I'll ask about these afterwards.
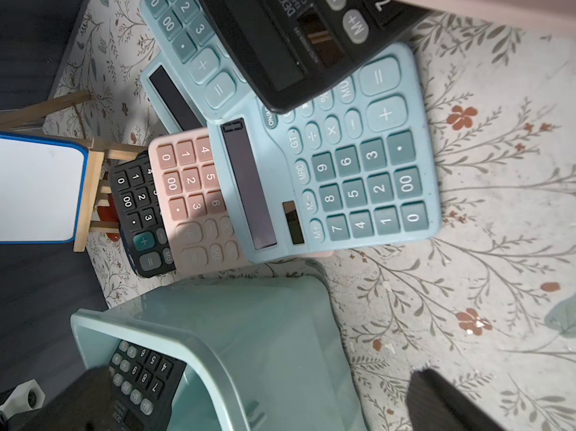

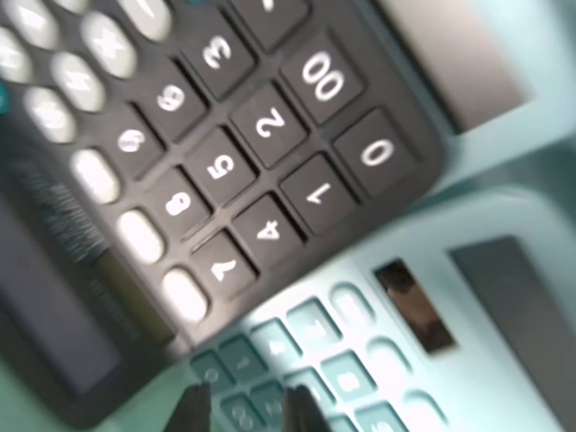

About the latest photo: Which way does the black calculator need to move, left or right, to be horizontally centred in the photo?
right
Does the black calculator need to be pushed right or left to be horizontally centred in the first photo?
right
